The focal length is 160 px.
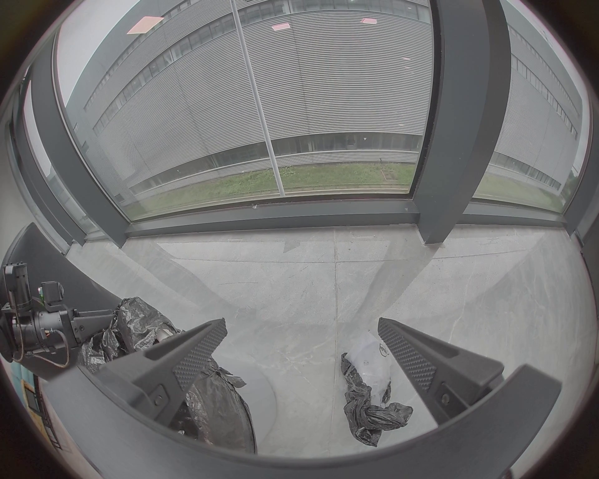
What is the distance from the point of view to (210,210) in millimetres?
557

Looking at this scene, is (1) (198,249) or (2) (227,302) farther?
(1) (198,249)

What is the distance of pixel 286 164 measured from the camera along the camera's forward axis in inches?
16.40

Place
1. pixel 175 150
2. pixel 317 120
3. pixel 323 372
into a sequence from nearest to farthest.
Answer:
1. pixel 323 372
2. pixel 317 120
3. pixel 175 150

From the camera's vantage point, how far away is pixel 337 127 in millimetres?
328

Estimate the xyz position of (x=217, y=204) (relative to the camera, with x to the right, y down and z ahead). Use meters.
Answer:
(-0.295, -0.134, 0.549)

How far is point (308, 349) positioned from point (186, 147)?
0.622 metres

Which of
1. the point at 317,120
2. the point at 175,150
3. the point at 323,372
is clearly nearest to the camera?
the point at 323,372

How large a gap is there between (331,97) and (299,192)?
0.273 m

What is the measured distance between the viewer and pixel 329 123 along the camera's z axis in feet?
1.060

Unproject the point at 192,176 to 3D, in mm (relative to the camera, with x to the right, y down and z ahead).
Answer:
(-357, -218, 468)

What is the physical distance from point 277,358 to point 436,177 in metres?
0.524

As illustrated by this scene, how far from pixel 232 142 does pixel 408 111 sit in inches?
17.55

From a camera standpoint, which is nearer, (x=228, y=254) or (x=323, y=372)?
(x=323, y=372)

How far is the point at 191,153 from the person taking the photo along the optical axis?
0.405 m

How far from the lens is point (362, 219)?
42.3cm

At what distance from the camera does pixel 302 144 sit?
372 mm

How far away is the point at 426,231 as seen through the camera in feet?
1.157

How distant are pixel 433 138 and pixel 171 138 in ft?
2.328

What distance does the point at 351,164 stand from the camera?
392 millimetres

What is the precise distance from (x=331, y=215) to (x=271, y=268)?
21.0cm

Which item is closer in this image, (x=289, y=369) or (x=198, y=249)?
(x=289, y=369)

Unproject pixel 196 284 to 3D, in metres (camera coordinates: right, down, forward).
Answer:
(-0.291, 0.125, 0.413)
